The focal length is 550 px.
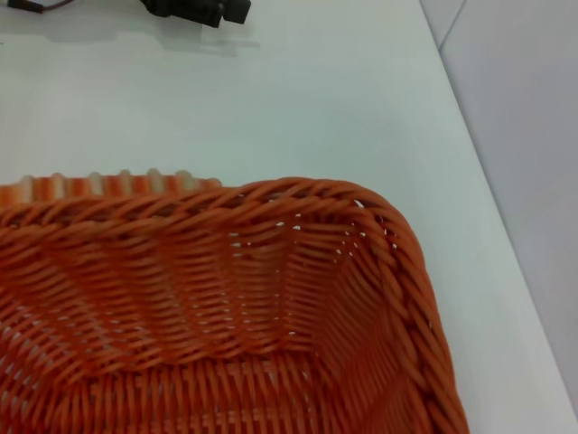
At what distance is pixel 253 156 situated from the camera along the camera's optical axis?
433mm

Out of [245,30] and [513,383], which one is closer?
[513,383]

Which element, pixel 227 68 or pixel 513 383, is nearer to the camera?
pixel 513 383

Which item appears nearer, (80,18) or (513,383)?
(513,383)

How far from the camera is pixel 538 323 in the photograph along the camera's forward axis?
0.37m

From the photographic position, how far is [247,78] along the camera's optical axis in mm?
490

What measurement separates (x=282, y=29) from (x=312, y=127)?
0.14 m

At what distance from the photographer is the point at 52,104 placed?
429 millimetres

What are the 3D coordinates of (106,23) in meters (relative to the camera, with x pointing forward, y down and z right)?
(0.498, -0.175, -0.171)

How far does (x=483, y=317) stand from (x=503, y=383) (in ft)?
0.14

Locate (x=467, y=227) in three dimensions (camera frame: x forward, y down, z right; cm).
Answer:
(41.4, 0.7, 13.0)

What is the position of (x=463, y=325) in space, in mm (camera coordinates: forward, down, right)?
(364, 71, 111)

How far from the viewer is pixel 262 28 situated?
0.54m

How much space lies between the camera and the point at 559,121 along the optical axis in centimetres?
35.4

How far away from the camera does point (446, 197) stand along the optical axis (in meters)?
0.43

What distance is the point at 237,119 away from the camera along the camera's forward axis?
1.493 feet

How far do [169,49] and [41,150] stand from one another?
0.16 m

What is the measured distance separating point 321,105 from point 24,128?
9.18 inches

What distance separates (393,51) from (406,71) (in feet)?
0.10

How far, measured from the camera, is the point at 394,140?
45.8 cm

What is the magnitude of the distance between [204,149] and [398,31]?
25.7cm
